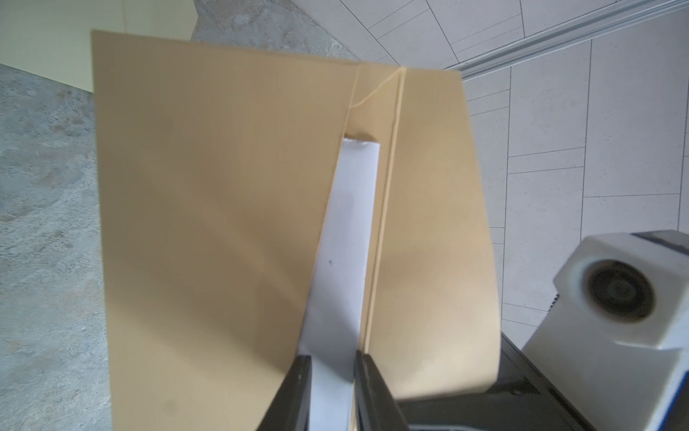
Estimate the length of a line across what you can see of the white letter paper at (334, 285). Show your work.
Physical span ≈ 2.0 cm
Edge pixels: (311, 282), (363, 289)
Span in pixels = √((363 − 311)² + (289 − 282)²) = 52 px
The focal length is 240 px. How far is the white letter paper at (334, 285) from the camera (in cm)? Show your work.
Distance from the camera = focal length × physical span / span in pixels = 240 × 2.0 / 52 = 9.2 cm
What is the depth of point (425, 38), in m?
0.515
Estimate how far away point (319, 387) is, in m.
0.091
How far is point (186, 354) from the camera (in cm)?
10.0
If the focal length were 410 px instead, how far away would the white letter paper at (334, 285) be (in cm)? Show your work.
Distance from the camera = focal length × physical span / span in pixels = 410 × 2.0 / 52 = 15.8 cm
